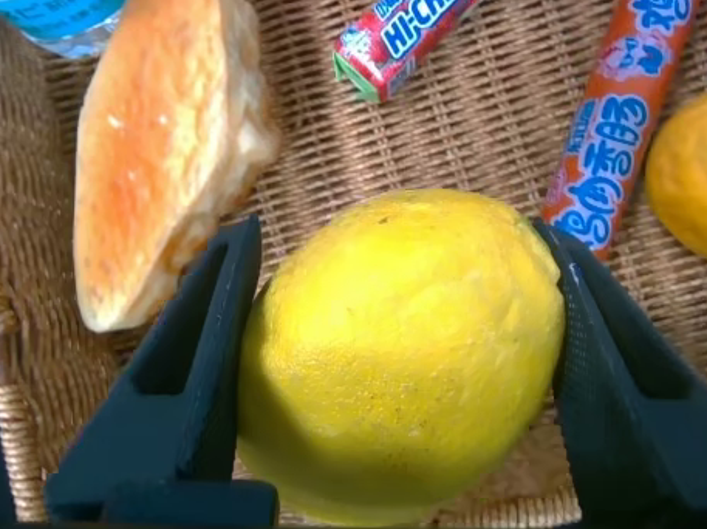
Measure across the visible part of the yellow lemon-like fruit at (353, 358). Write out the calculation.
True span ~ 6.4 cm
Endpoints: (242, 358), (556, 358)
Span in pixels = 556 - 242 = 314 px
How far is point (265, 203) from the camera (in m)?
0.229
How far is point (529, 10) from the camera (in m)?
0.221
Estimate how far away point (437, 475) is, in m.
0.096
